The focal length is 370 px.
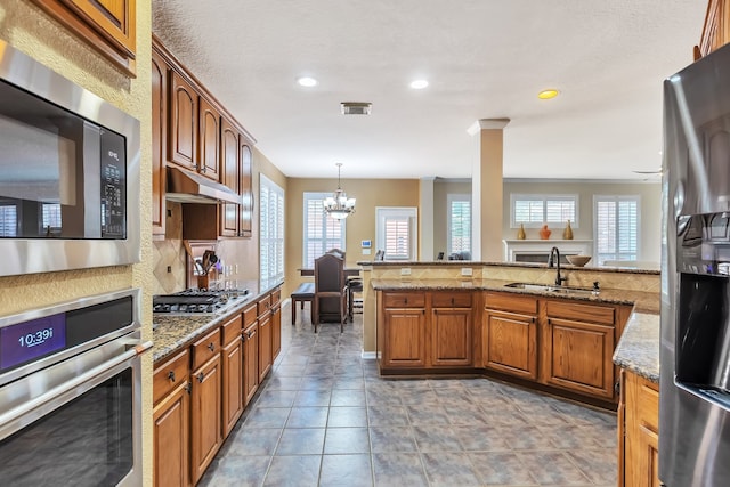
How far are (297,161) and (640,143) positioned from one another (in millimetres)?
4993

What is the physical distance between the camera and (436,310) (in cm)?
351

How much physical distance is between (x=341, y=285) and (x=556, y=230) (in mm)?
5419

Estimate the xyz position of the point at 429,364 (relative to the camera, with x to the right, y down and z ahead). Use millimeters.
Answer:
(611, 1147, 3529)

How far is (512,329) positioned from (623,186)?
7054 mm

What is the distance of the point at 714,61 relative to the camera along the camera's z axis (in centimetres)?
79

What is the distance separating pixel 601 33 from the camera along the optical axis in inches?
90.4

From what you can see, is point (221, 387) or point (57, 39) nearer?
point (57, 39)

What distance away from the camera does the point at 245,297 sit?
2676mm

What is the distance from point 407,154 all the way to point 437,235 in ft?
9.67

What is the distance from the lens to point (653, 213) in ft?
27.6

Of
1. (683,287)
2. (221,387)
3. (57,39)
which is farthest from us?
(221,387)

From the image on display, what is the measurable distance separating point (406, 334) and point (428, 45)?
2.43 m

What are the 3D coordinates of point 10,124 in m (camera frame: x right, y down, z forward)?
(-0.60, -0.20, 0.63)

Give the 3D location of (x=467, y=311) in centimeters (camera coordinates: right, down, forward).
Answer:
(97, 65, 352)

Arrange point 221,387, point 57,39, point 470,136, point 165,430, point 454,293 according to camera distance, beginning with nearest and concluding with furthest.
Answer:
point 57,39 < point 165,430 < point 221,387 < point 454,293 < point 470,136

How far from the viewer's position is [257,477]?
2082 millimetres

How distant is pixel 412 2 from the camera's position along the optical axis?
200cm

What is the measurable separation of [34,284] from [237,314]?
5.91ft

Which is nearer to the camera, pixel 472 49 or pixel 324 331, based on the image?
pixel 472 49

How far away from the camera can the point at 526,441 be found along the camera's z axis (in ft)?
7.99

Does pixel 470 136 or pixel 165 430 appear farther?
pixel 470 136

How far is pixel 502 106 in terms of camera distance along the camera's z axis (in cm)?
360
